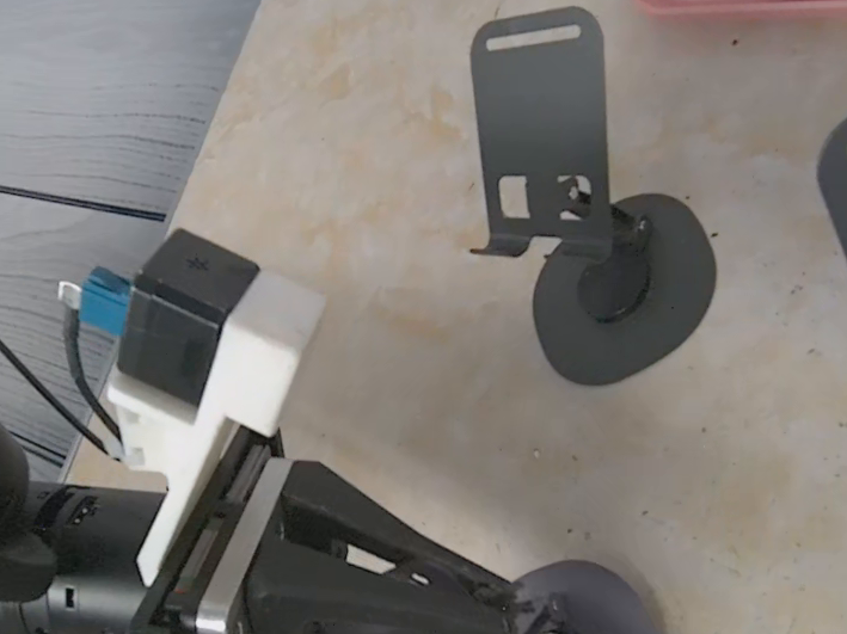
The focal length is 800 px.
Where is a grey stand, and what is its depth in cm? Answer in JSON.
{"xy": [624, 288], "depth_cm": 35.3}
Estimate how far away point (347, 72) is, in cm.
54.4
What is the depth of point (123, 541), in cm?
23.9
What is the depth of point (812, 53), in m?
0.326
